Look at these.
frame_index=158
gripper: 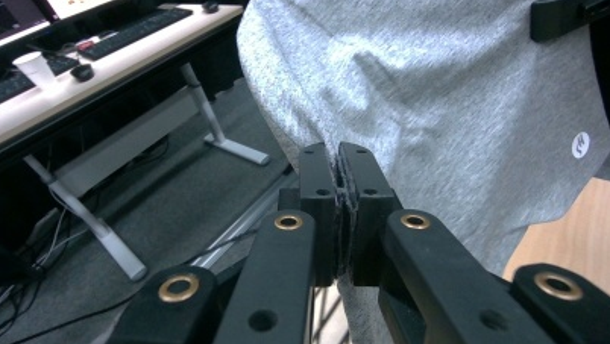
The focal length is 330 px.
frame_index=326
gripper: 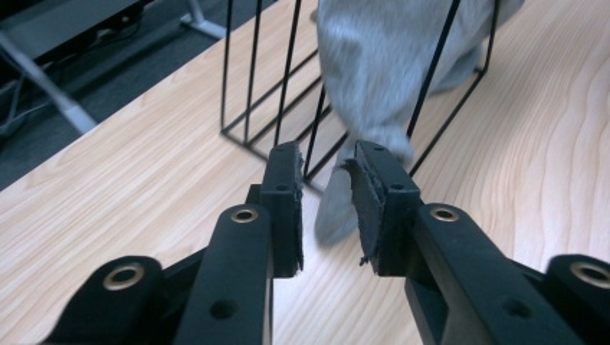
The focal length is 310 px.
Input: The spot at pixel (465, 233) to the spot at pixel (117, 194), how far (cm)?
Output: 26.8
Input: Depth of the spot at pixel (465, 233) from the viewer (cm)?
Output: 6.9
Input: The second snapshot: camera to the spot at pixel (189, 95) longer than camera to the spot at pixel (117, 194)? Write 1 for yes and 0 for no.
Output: 1
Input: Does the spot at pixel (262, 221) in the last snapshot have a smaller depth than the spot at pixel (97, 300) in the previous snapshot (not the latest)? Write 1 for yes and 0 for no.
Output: 1
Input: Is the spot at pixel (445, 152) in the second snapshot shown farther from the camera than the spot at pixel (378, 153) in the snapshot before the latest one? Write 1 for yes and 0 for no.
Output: 1
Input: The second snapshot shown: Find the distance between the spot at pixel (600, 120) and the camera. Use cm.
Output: 24.5
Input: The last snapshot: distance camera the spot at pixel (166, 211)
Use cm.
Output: 24.2
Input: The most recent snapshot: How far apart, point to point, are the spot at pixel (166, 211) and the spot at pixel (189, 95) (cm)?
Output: 13.6
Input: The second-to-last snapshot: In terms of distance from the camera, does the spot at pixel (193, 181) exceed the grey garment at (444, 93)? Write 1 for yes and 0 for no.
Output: 1
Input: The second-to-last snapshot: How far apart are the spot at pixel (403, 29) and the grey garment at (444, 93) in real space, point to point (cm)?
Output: 4.2
